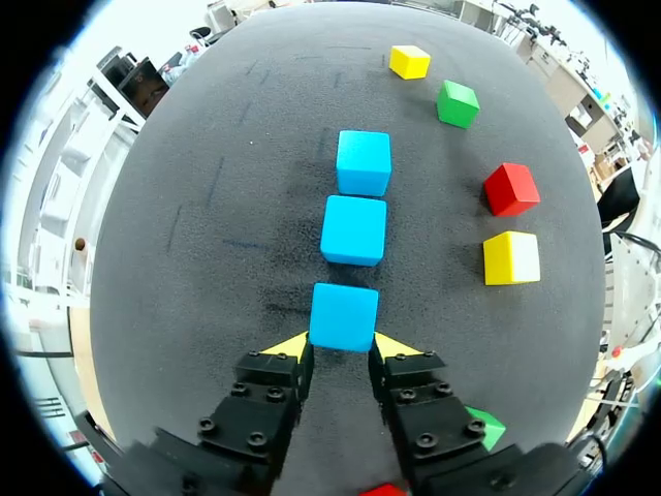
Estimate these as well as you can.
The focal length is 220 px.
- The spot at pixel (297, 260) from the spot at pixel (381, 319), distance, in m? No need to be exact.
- 0.06 metres
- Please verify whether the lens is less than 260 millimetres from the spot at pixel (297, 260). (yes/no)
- yes
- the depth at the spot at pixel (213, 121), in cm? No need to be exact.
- 17 centimetres
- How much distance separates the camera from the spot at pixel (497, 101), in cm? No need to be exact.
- 16 centimetres
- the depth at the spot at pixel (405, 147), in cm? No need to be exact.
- 15 centimetres
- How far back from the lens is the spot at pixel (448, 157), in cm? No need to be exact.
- 15 centimetres
